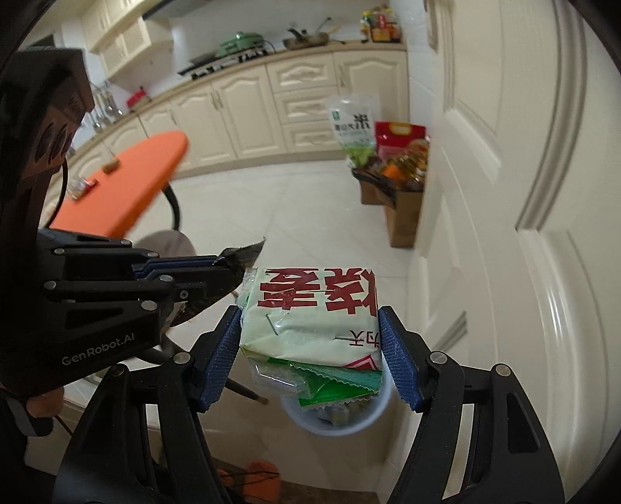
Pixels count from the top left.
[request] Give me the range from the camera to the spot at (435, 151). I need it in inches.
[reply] 17.6 in or so.
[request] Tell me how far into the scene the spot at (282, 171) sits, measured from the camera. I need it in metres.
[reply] Depth: 1.580 m.
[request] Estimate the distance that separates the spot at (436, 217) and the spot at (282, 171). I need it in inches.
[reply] Roughly 50.4 in in a straight line.
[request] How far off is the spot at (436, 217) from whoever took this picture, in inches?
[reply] 19.0 in from the camera.
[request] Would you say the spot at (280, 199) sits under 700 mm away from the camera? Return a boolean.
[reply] false
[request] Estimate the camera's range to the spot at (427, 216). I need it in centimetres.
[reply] Estimated at 56.6 cm.
